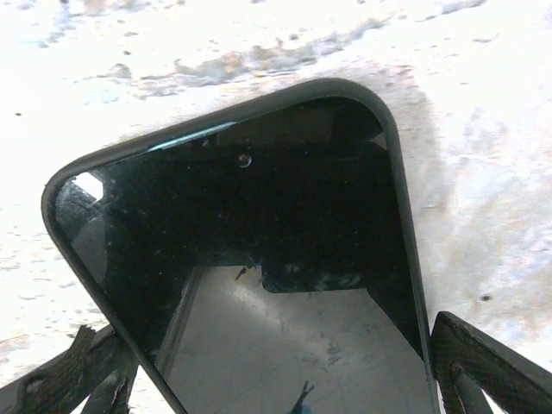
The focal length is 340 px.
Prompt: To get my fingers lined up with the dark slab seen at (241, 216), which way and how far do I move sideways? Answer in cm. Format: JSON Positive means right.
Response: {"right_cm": -1.0}

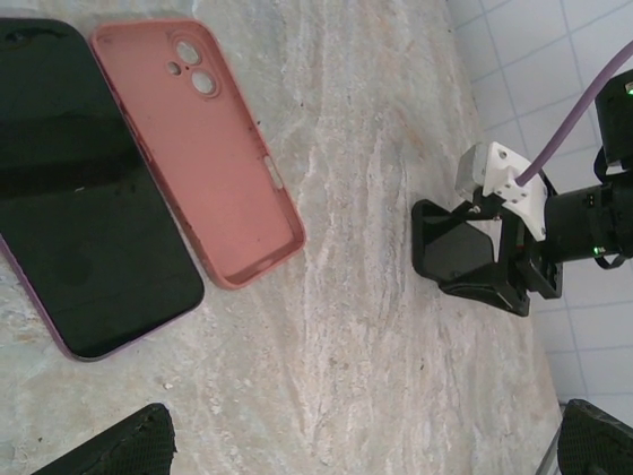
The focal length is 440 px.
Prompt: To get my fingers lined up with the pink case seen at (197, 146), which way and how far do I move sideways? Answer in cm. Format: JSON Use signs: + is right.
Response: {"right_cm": -9.6}

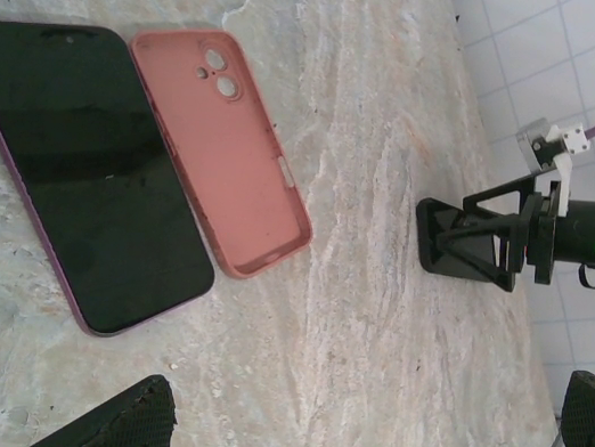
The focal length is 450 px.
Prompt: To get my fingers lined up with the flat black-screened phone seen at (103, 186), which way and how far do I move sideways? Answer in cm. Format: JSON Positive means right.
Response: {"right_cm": -12.7}

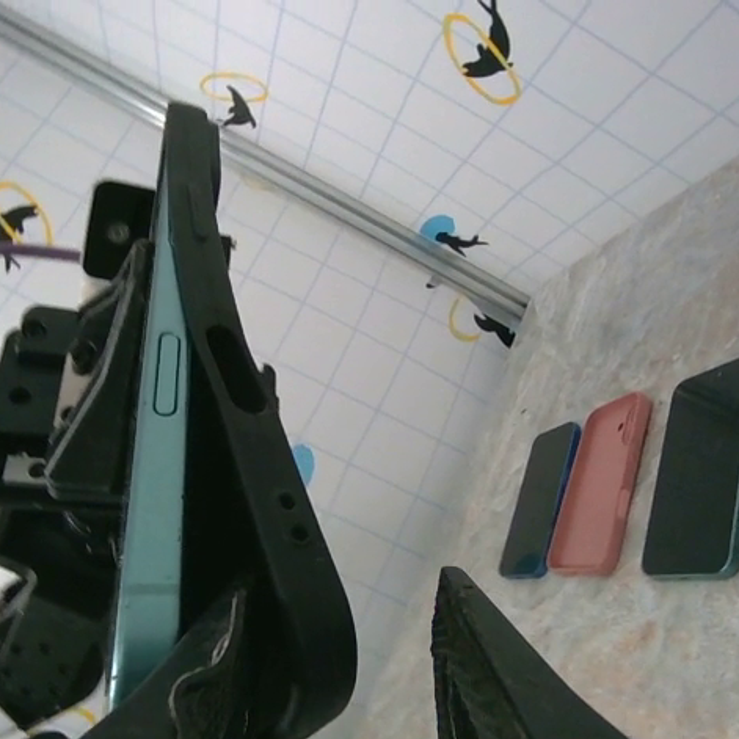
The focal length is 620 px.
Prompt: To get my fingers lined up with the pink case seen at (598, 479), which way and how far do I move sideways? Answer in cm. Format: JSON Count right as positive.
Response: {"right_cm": 20.2}

